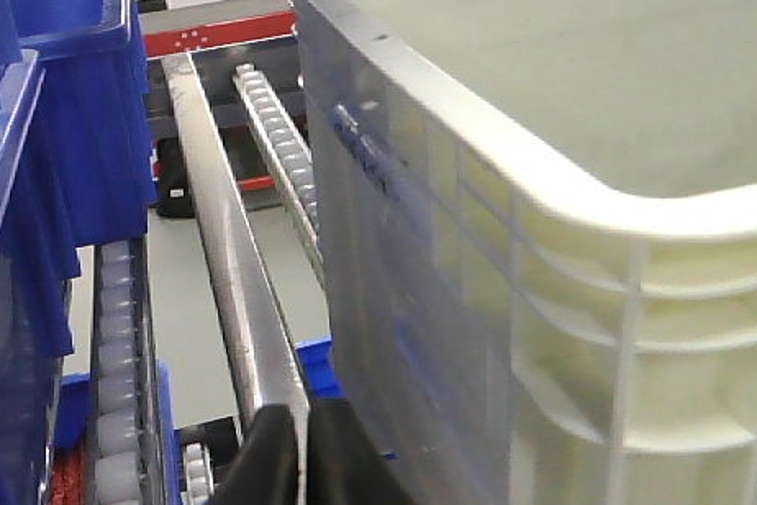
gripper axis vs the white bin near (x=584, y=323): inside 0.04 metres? Nope.
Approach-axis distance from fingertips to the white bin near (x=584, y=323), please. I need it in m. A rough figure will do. 0.04
